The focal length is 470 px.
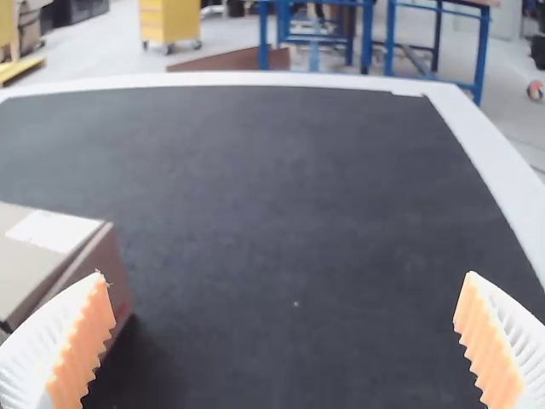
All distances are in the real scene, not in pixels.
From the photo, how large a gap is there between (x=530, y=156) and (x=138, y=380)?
3106mm

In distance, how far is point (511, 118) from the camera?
340.9cm

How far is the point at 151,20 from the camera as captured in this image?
464.0cm

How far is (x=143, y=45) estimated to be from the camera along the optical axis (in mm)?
5074

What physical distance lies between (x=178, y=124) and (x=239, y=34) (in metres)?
5.214

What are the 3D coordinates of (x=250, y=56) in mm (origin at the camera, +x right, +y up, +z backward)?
(-213, 1198, -3382)

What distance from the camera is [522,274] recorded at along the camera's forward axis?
416 mm

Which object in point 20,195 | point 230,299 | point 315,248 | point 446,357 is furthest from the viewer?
point 20,195

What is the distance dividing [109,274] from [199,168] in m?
0.308

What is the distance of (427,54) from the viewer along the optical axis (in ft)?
15.339

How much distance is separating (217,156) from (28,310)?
1.423ft

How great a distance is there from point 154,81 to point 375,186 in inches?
26.12

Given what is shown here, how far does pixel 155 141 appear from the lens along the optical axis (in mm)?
695

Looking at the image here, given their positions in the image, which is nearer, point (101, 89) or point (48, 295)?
point (48, 295)

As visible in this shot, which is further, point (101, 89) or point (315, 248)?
point (101, 89)

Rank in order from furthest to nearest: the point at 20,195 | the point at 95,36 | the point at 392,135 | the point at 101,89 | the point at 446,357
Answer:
1. the point at 95,36
2. the point at 101,89
3. the point at 392,135
4. the point at 20,195
5. the point at 446,357

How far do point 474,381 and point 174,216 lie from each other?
0.353m

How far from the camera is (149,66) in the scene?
169.25 inches

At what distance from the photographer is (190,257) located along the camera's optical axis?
1.453ft

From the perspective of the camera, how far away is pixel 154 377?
1.034 ft

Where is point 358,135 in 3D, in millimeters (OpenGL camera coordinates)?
(125, 125, -722)

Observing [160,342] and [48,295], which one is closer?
[48,295]

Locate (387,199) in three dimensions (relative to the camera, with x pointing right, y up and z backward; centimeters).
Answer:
(12.7, 1.8, -54.2)
